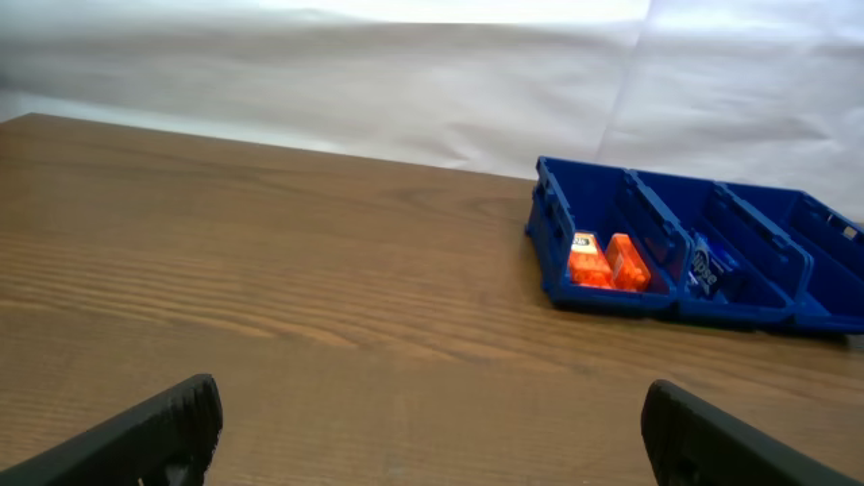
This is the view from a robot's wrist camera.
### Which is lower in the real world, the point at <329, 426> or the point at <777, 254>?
the point at <329, 426>

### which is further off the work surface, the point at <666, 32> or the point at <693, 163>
the point at <666, 32>

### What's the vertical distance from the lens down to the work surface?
24.7 centimeters

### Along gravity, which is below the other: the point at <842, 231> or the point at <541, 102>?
the point at <842, 231>

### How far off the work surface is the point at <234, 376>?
0.0 centimeters

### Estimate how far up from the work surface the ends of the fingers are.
16.4 centimeters

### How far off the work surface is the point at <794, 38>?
21.0 centimeters

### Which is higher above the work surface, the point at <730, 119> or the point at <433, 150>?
the point at <730, 119>

